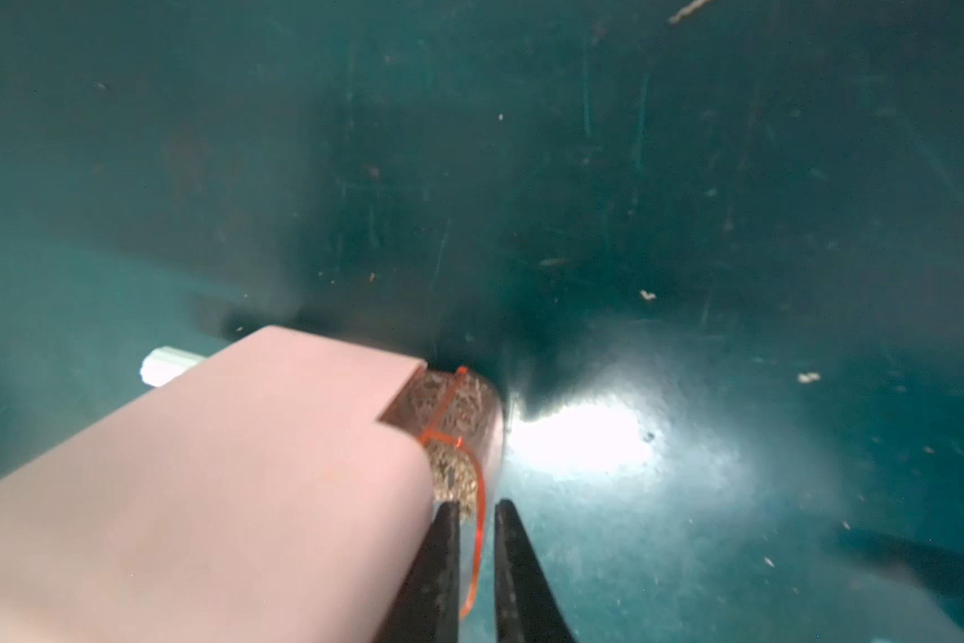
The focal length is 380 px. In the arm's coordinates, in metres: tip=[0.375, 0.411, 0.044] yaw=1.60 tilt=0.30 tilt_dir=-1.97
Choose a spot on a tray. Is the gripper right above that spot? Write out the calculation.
Tray: at (458, 424)
Spot straight below the gripper: (479, 477)
Error right in the picture ≈ -0.003 m
Error up in the picture ≈ 0.023 m
Picture right, in the arm's axes = (cos(yaw), sin(yaw)) = (cos(1.60), sin(1.60)) = (-0.029, 1.000)
Picture up, in the arm's axes = (-sin(yaw), cos(yaw)) = (-1.000, -0.029)
Move = error right × picture right + error up × picture up = -0.003 × (-0.029, 1.000) + 0.023 × (-1.000, -0.029) = (-0.023, -0.004) m
Target = tip + move = (0.375, 0.411) + (-0.023, -0.004) = (0.352, 0.407) m
Distance to move = √((-0.023)² + (-0.004)²) = 0.023 m
Lined up (within 0.02 m)? 0.023 ≥ 0.02, so no
